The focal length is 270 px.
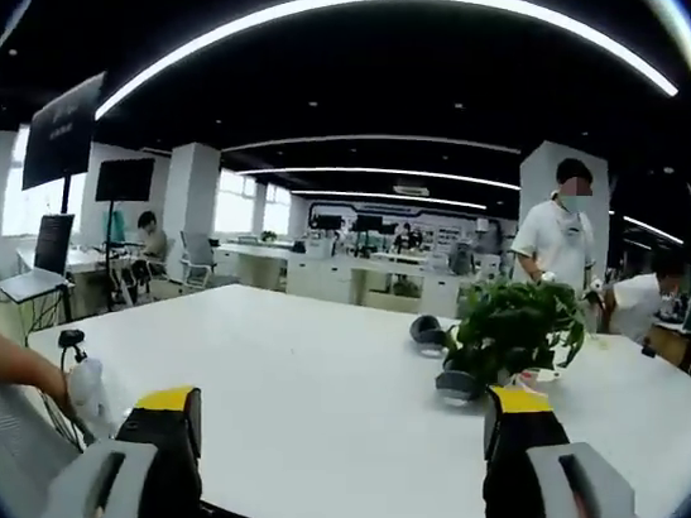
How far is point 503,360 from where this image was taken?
46.3cm

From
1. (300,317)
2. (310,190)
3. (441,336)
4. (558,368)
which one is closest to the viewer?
(558,368)

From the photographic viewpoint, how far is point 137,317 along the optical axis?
0.719 metres

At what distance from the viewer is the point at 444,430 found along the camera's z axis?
39.9cm

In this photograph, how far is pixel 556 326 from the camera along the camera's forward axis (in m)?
0.445

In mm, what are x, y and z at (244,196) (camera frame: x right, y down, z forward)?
(-1830, -1155, 4526)

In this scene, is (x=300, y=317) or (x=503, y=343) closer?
(x=503, y=343)

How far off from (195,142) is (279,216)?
2.000 metres

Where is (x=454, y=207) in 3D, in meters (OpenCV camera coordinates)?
(1.818, -0.875, 4.168)

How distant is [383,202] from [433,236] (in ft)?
3.364

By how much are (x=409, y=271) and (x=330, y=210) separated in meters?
2.181

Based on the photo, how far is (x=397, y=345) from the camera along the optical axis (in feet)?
2.678

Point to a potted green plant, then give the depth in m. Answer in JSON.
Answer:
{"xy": [517, 330], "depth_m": 0.463}

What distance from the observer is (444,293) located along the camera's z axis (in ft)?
8.284

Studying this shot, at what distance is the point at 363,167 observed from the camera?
398.5 cm

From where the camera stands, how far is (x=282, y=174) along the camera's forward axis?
460.5cm

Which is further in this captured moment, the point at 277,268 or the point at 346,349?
the point at 277,268

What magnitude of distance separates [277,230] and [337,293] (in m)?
2.253
